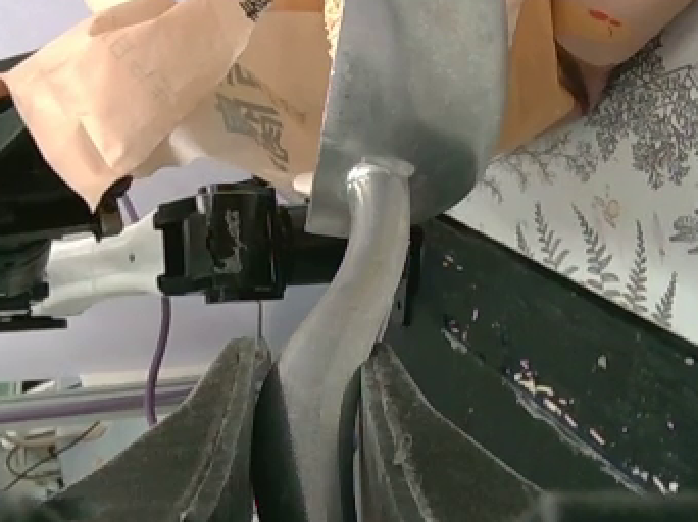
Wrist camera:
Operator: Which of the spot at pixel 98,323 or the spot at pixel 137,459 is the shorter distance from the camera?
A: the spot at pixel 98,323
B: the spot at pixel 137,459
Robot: B
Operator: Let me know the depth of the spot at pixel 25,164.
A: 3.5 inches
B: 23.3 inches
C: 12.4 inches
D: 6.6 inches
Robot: C
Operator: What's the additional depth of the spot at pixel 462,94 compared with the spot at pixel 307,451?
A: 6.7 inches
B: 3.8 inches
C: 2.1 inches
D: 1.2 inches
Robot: C
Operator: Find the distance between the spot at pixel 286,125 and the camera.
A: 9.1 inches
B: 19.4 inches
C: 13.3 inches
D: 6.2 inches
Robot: C
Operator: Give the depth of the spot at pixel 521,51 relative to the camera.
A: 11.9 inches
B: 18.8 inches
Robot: A
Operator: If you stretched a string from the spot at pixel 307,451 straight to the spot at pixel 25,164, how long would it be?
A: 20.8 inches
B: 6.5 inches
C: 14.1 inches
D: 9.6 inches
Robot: D
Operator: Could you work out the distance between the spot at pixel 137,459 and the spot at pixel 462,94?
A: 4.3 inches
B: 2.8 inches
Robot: A
